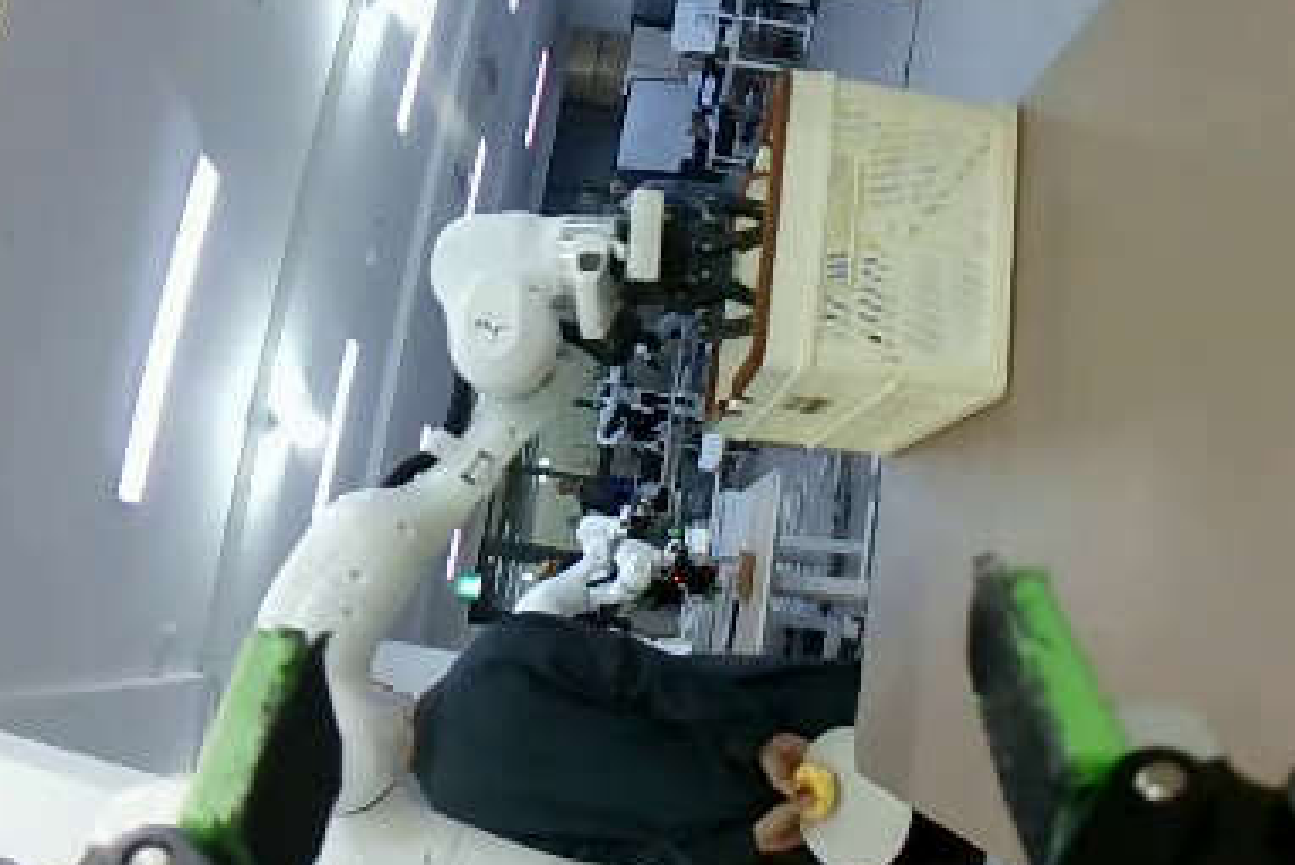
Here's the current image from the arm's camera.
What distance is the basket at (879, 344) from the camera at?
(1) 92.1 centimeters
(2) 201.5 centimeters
(1) 92.1 centimeters
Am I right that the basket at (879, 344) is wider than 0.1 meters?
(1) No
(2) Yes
(2) Yes
